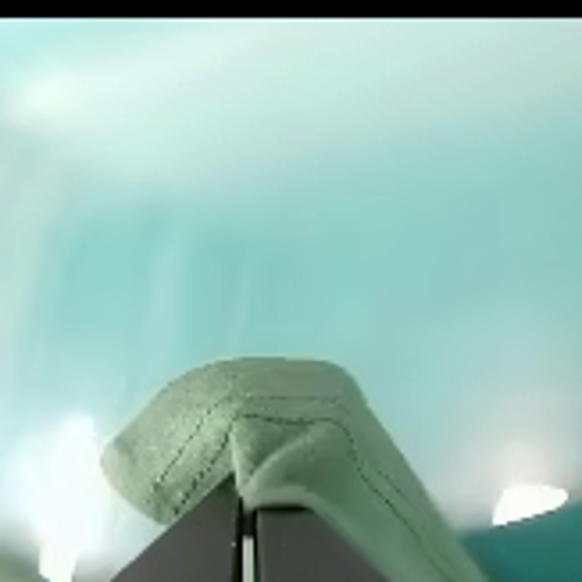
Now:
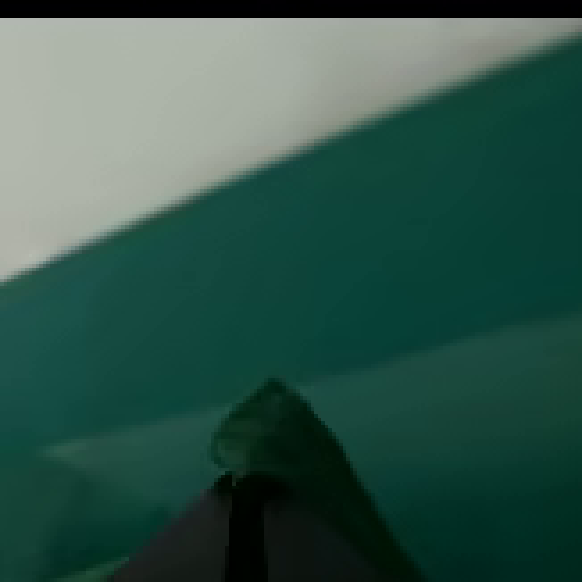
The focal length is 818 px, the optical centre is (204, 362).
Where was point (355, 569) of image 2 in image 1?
on the gripper
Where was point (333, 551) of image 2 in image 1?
on the gripper
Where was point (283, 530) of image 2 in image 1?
on the gripper
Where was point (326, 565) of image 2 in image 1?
on the gripper
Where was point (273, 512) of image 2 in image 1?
on the gripper
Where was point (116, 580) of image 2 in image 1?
on the gripper
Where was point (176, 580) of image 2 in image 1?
on the gripper
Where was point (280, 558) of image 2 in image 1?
on the gripper
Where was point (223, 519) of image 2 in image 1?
on the gripper
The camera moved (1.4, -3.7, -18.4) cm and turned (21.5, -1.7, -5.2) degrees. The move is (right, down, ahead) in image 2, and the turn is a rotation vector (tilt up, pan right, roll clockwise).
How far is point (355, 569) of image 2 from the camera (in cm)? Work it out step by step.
Match in image 1: it moves with the camera, so can't triangulate
Depth by eye ≈ 11.8 cm
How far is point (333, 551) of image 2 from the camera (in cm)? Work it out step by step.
Match in image 1: it moves with the camera, so can't triangulate
Depth by eye ≈ 12.5 cm
